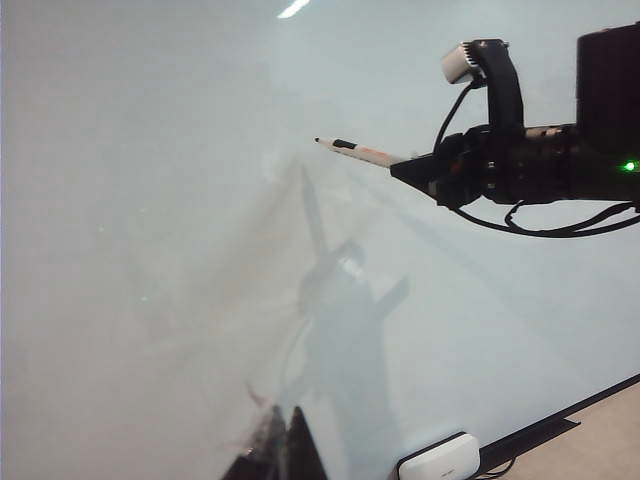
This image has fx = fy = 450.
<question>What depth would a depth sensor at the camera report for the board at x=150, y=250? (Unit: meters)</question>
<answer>0.483 metres</answer>
